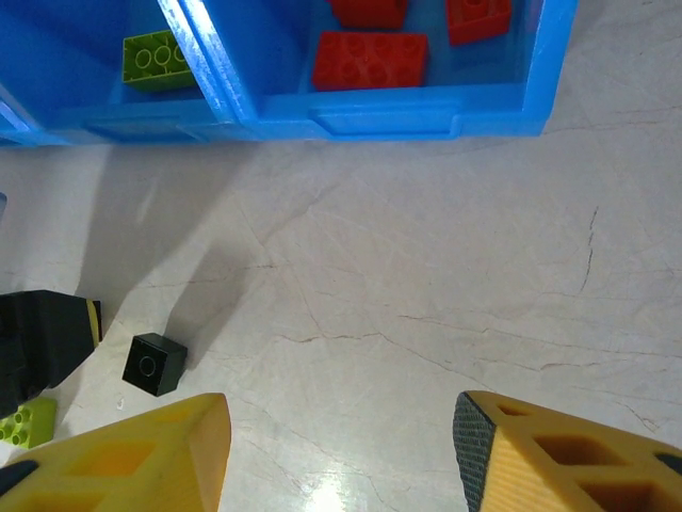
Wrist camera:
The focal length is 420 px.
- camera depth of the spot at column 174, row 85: 29.2 centimeters
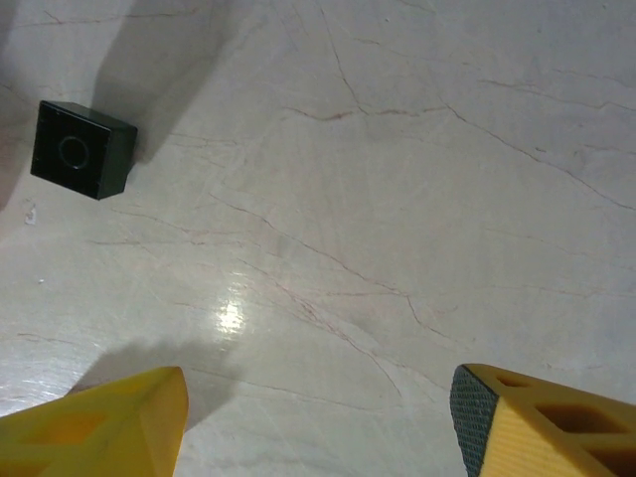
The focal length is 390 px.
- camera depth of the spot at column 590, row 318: 18.1 centimeters
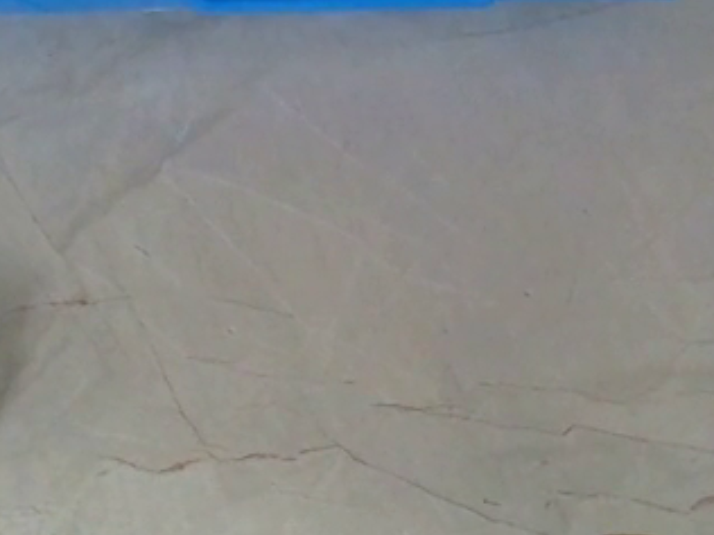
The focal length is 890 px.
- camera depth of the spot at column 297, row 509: 24.1 centimeters
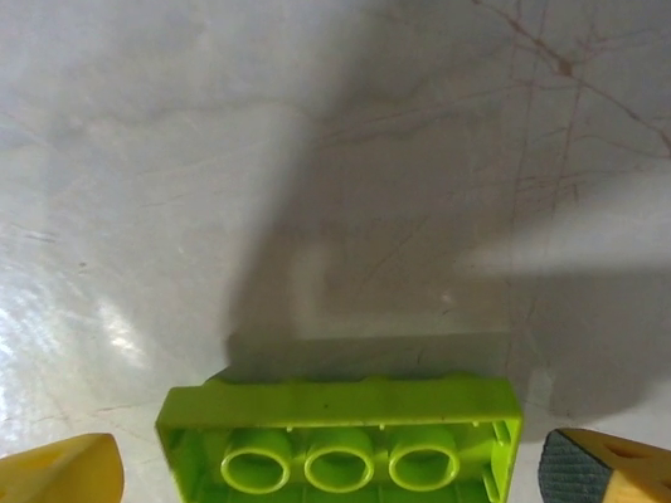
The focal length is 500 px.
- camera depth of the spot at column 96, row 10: 6.7 centimeters
